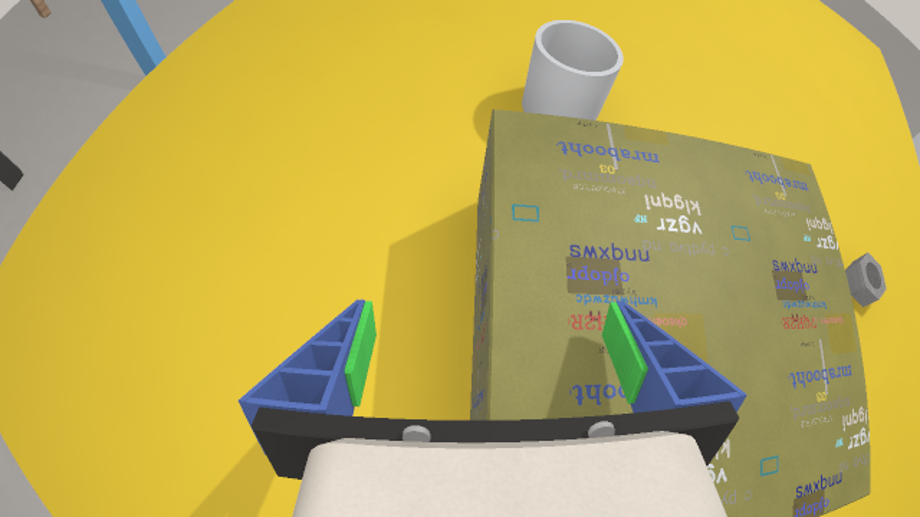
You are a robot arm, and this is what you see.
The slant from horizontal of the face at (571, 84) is 89 degrees.
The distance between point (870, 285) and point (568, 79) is 26 centimeters.
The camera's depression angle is 66 degrees.
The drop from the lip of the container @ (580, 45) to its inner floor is 5 centimeters.
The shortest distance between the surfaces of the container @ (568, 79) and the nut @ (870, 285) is 22 centimeters.
